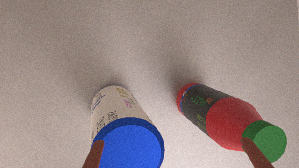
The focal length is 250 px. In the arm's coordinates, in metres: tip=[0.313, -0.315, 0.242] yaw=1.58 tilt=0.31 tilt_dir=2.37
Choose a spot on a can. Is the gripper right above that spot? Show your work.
Can: pixel (124, 131)
Spot straight below the gripper: (124, 81)
Error right in the image ≈ -0.017 m
Error up in the image ≈ -0.012 m
Image right, in the arm's axes = (cos(yaw), sin(yaw)) = (cos(1.58), sin(1.58)) = (-0.009, 1.000)
Image up, in the arm's axes = (-sin(yaw), cos(yaw)) = (-1.000, -0.009)
Move = error right × image right + error up × image up = -0.017 × (-0.009, 1.000) + (-0.012) × (-1.000, -0.009) = (0.012, -0.017) m
Goal = tip + move = (0.313, -0.315) + (0.012, -0.017) = (0.325, -0.332) m
Length of the move = √(0.012² + (-0.017)²) = 0.021 m
Lined up (within 0.02 m)? 0.021 ≥ 0.02, so no
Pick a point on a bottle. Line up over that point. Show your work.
Bottle: pixel (230, 120)
Spot straight below the gripper: (124, 81)
Error right in the image ≈ 0.074 m
Error up in the image ≈ -0.019 m
Image right, in the arm's axes = (cos(yaw), sin(yaw)) = (cos(1.58), sin(1.58)) = (-0.009, 1.000)
Image up, in the arm's axes = (-sin(yaw), cos(yaw)) = (-1.000, -0.009)
Move = error right × image right + error up × image up = 0.074 × (-0.009, 1.000) + (-0.019) × (-1.000, -0.009) = (0.018, 0.074) m
Goal = tip + move = (0.313, -0.315) + (0.018, 0.074) = (0.331, -0.241) m
Length of the move = √(0.018² + 0.074²) = 0.076 m
Lined up to begin with (within 0.02 m)? 0.076 ≥ 0.02, so no
